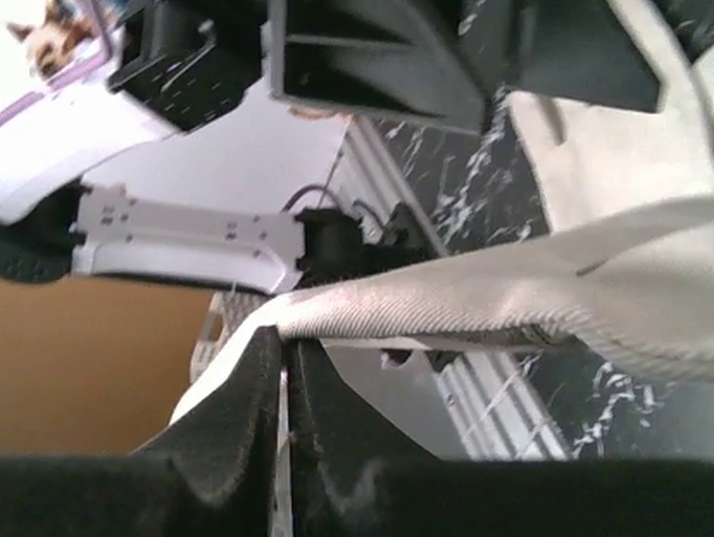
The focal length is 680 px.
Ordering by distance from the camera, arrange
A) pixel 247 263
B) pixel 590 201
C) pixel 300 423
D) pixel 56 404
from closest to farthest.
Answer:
pixel 300 423
pixel 590 201
pixel 247 263
pixel 56 404

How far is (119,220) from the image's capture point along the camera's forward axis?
543mm

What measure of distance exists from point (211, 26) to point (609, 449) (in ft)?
1.193

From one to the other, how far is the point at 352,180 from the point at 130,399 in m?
0.692

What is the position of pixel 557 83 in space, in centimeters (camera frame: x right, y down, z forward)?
(8.4, -7.8, 29.0)

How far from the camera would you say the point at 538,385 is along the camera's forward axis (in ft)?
1.742

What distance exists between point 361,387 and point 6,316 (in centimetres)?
67.0

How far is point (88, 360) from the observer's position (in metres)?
1.203

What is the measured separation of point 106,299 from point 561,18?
39.78 inches

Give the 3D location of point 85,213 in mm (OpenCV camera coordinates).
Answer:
(-220, -45, 530)

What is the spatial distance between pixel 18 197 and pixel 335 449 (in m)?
0.446

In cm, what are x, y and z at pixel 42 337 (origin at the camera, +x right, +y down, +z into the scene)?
(-55.1, 12.2, 114.5)

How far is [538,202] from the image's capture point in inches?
21.90

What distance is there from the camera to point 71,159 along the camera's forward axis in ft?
1.379

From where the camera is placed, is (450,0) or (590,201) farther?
(590,201)

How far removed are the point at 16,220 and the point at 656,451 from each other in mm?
462

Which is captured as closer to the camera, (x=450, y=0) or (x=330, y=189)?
(x=450, y=0)

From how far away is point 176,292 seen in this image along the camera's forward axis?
116.8 cm

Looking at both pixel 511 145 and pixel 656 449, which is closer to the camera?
pixel 656 449

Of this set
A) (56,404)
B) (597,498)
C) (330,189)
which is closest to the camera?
(597,498)

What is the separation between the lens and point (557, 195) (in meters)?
0.517

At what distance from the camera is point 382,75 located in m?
0.224

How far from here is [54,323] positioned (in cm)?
113.6
